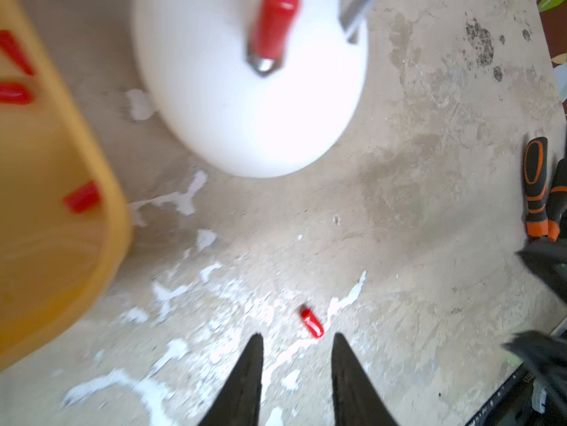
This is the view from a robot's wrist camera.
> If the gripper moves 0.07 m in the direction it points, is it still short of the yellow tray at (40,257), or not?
No
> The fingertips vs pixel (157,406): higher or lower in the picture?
Higher
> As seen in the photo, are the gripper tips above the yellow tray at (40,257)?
No
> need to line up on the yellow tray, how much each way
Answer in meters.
0.153 m to the left; 0.001 m up
